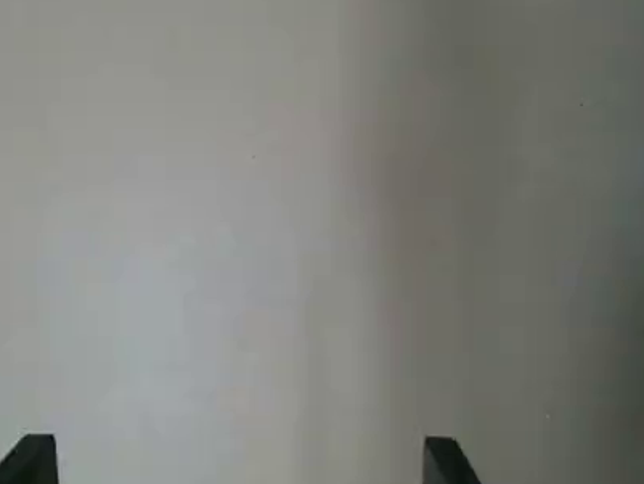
Are the camera and the surface at (x=180, y=476) separated by more than 100 centimeters?
[A] Yes
[B] No
B

Could you estimate how far the surface at (x=204, y=344) is from the camera?
[A] 92.4 centimeters
[B] 59.2 centimeters
B

Measure the surface at (x=243, y=169) to the surface at (x=180, y=476), straight line.
[A] 30.9 centimeters
[B] 60.7 centimeters
[C] 15.7 centimeters
[D] 8.0 centimeters
A

How far off is the surface at (x=204, y=344) from the surface at (x=39, y=97)?
[A] 14.9 centimeters
[B] 27.8 centimeters
B

How much distance separates the camera from the surface at (x=230, y=137)?
[A] 190.0 centimeters
[B] 56.9 centimeters
[C] 104.0 centimeters
B

Checking: how far is the surface at (x=61, y=171) from my camera right now?
[A] 145.8 centimeters
[B] 233.9 centimeters
[C] 90.9 centimeters
[D] 56.6 centimeters
D

